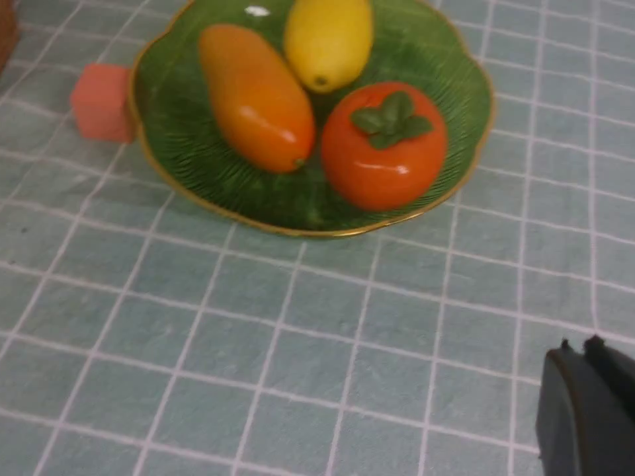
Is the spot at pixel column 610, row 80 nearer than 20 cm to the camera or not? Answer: No
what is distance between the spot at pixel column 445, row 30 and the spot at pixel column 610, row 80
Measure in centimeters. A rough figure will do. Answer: 16 cm
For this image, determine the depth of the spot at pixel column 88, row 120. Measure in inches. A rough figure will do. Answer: 16 in
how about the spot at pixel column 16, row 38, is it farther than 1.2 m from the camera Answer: No
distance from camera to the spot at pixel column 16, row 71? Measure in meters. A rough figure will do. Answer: 0.46 m
